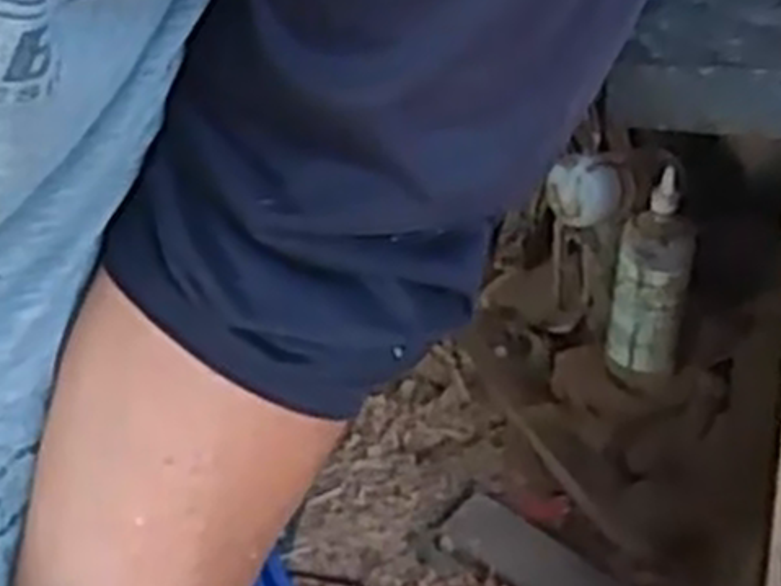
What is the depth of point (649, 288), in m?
1.554
